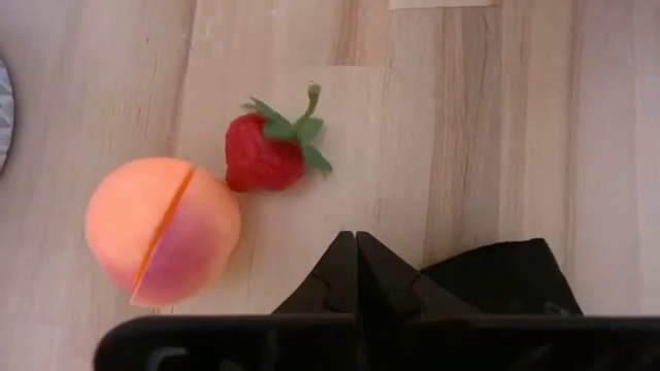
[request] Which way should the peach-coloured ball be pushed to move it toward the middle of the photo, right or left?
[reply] right
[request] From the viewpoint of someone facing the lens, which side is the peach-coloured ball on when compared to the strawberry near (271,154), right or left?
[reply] right
